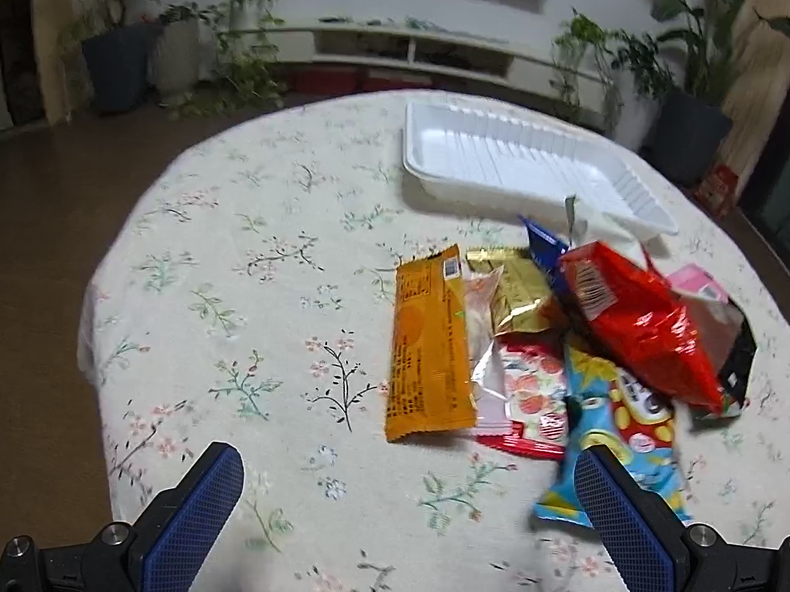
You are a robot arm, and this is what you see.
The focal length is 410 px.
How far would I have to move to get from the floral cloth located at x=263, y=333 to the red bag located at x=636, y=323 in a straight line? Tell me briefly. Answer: Straight line: 20.7 cm.
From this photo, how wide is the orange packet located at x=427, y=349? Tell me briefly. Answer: About 4.1 cm, judging by the image.
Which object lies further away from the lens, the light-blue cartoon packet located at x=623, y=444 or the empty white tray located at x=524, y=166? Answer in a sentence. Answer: It's the empty white tray.
